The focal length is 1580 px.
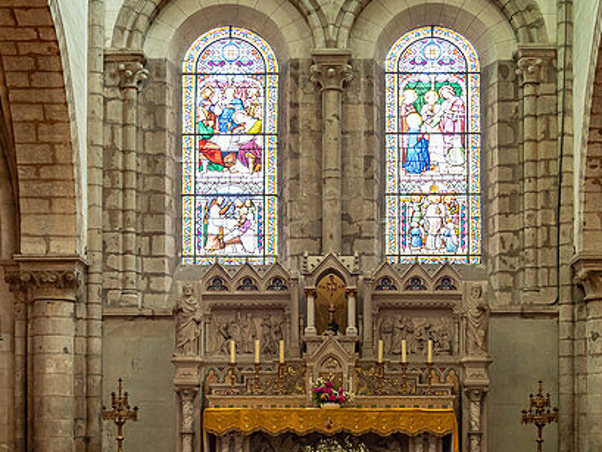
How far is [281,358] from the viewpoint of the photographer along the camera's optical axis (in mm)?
19510

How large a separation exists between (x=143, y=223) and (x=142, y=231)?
0.40 ft

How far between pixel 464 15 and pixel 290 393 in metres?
6.06

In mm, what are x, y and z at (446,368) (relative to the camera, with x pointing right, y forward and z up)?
(1818, 19740, -1779)

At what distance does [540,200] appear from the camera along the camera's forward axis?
20912 mm

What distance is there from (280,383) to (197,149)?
4143 mm

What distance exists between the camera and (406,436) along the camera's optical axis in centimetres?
1880

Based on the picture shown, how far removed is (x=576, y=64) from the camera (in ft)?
68.2

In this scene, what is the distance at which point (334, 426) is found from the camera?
60.3ft

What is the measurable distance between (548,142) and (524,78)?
923 mm

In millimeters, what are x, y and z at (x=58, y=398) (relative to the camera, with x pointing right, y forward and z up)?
(-3045, 19958, -2159)

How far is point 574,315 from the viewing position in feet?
67.8

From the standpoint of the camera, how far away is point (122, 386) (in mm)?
20772

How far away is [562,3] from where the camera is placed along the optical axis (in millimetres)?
21174

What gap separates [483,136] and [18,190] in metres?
6.47

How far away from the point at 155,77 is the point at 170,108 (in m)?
0.47

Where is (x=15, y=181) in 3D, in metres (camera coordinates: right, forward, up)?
(-3.83, 21.33, 0.59)

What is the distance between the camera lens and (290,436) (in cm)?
1877
